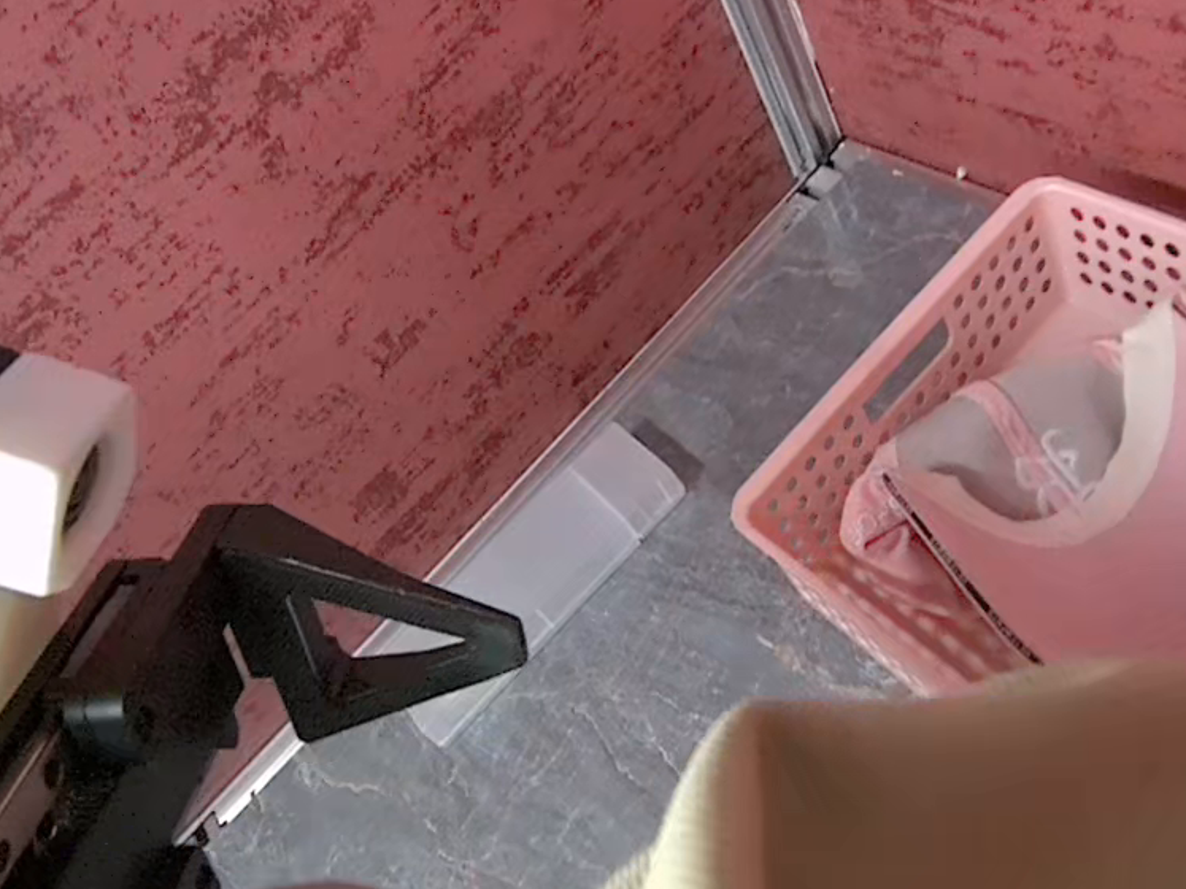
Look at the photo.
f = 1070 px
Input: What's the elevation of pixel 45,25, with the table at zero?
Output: Relative to the table, the height of pixel 45,25 is 36.1 centimeters.
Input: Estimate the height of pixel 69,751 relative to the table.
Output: Relative to the table, the height of pixel 69,751 is 34.9 centimeters.
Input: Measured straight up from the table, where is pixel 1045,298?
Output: Pixel 1045,298 is 1.9 centimeters above the table.
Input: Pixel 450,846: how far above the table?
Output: Relative to the table, the height of pixel 450,846 is 0.0 centimeters.
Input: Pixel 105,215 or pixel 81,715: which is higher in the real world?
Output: The one that's higher is pixel 81,715.
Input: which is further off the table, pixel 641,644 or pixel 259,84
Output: Of pixel 641,644 and pixel 259,84, pixel 259,84 is higher.
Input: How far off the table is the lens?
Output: The camera is 49.7 centimeters above the table.
